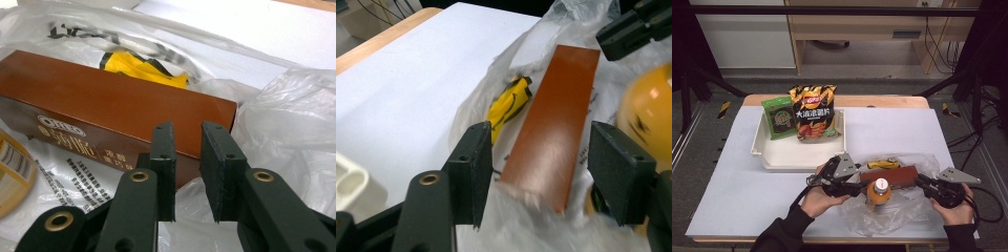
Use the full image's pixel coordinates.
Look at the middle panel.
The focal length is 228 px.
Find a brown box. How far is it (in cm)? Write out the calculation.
Location: (554, 126)
Endpoints: (525, 119), (582, 132)
Apparent size = √((582 - 525)² + (132 - 119)²) = 58 px
Real size ≈ 4.6 cm
Depth = focal length · real size / apparent size = 228 · 4.6 / 58 = 18.1 cm
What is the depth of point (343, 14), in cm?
118.8
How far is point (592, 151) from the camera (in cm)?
9.8
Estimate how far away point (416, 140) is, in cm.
25.1
